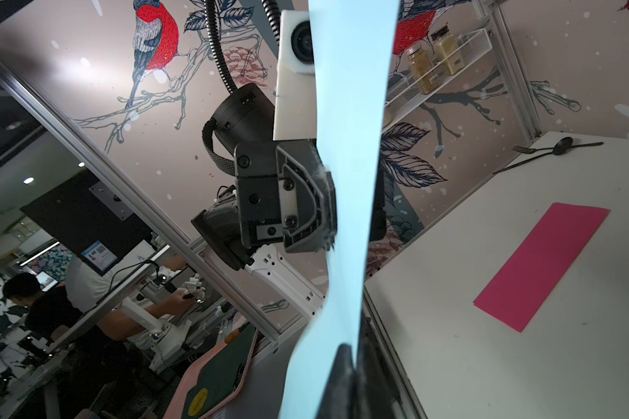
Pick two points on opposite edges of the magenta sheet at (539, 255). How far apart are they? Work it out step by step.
True size ≈ 9.6 cm
Endpoints: (522, 243), (563, 273)
Size in the image = √((563 - 522)² + (273 - 243)²) = 51 px
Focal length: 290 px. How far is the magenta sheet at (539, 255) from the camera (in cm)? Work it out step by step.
Distance = focal length × true size / size in the image = 290 × 9.6 / 51 = 54.6 cm
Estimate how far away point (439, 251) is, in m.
0.755
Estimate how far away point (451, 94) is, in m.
0.859
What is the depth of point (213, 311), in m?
1.285
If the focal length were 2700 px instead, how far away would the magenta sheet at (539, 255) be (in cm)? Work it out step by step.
Distance = focal length × true size / size in the image = 2700 × 9.6 / 51 = 508.2 cm
